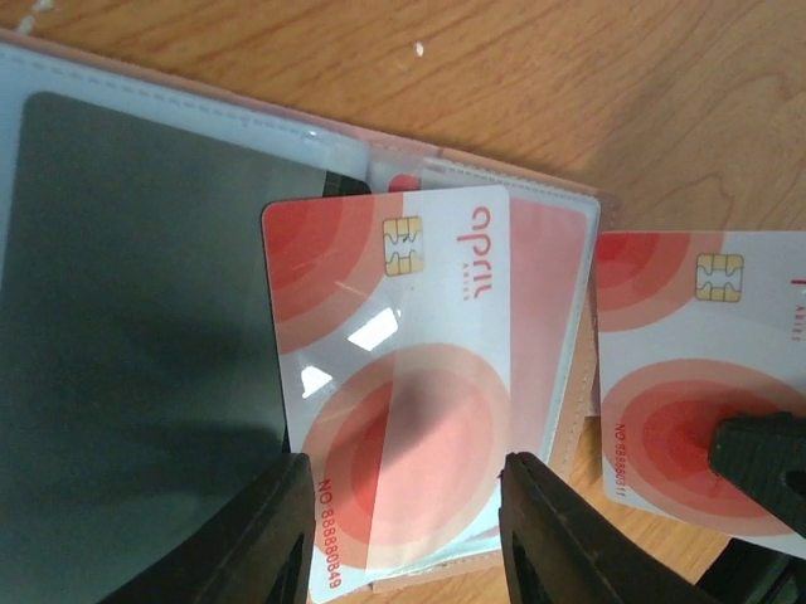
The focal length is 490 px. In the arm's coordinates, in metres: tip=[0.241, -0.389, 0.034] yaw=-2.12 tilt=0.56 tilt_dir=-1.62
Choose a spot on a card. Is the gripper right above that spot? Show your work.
Card: at (703, 308)
Where the gripper would land: (383, 461)
Error right in the picture: about 0.072 m
Error up in the picture: about 0.029 m
Picture right, in the arm's axes = (cos(yaw), sin(yaw)) = (cos(-2.12), sin(-2.12)) = (-0.522, -0.853)
Picture up, in the arm's axes = (-sin(yaw), cos(yaw)) = (0.853, -0.522)
Move = error right * picture right + error up * picture up = 0.072 * (-0.522, -0.853) + 0.029 * (0.853, -0.522) = (-0.013, -0.077) m
New position = tip + move = (0.241, -0.389) + (-0.013, -0.077) = (0.228, -0.466) m
Length of the move = sqrt((-0.013)^2 + (-0.077)^2) = 0.078 m
Lined up (within 0.02 m)? 0.078 >= 0.02, so no
